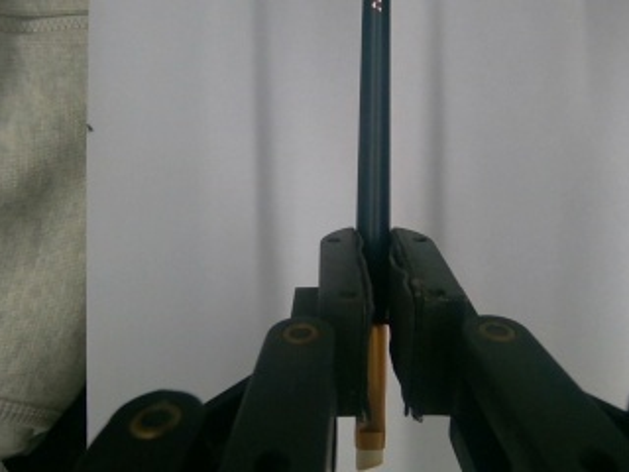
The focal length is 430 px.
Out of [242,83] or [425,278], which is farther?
[242,83]

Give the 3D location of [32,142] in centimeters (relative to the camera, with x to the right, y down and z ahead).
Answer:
(-13.5, -4.5, 21.1)

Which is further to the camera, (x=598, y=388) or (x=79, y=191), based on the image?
(x=79, y=191)

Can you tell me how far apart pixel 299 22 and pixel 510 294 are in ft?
0.490

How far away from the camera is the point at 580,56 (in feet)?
0.582

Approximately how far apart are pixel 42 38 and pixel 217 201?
138 millimetres

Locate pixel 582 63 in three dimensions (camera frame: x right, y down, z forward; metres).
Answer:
(0.116, -0.074, 0.177)

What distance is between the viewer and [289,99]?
0.188 m

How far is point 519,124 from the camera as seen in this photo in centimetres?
17.9

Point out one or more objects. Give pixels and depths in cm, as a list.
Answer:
- pencil (374, 126): 8.4 cm

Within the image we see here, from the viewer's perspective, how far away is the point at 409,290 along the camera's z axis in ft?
0.249

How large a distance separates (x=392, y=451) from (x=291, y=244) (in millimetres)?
98

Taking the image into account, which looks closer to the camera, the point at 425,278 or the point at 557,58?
the point at 425,278

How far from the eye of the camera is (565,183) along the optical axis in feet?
0.580

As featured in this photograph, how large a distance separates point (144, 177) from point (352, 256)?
0.460ft

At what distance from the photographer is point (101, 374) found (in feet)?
0.633

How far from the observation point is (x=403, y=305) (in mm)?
78

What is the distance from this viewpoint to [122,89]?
196mm
